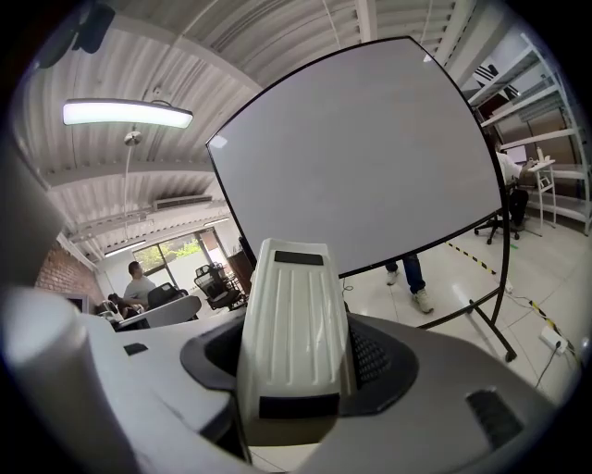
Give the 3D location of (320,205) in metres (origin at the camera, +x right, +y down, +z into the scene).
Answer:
(0.082, -0.118, 0.486)

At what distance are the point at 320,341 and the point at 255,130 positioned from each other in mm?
691

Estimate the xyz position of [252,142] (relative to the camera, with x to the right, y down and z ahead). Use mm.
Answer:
(-194, -408, 510)

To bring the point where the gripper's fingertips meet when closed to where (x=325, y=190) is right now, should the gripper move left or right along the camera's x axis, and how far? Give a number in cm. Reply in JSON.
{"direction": "right", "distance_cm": 10.3}

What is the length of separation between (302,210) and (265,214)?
0.162 meters

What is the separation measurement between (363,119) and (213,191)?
3.729m

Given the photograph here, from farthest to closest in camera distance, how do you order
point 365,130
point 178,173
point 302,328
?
point 178,173
point 365,130
point 302,328

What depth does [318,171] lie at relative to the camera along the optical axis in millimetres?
459

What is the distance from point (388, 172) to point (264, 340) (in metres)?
0.528

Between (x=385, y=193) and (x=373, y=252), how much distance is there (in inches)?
8.12

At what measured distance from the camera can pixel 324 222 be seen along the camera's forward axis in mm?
496

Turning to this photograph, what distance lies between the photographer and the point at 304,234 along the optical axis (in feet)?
1.741

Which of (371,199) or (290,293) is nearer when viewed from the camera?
(290,293)

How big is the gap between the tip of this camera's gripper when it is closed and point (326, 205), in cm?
42.3

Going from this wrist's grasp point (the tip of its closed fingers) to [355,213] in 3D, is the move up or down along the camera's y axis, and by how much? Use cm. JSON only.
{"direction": "up", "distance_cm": 13.8}

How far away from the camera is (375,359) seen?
4.7cm

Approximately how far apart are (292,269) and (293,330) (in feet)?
0.122

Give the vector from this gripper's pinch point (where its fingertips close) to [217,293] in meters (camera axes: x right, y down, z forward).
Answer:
(-1.510, 1.010, 2.234)

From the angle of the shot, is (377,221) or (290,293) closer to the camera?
(290,293)

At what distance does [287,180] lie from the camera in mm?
502

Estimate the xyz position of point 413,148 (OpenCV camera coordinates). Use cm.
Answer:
(38.8, -29.9, 33.6)

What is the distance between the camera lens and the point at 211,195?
316.5 cm

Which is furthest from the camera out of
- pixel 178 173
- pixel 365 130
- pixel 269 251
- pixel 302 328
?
pixel 178 173

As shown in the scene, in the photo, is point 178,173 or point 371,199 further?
point 178,173

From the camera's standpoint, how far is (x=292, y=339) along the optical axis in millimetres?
65

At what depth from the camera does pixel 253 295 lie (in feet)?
0.257

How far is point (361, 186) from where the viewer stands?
42.7 centimetres
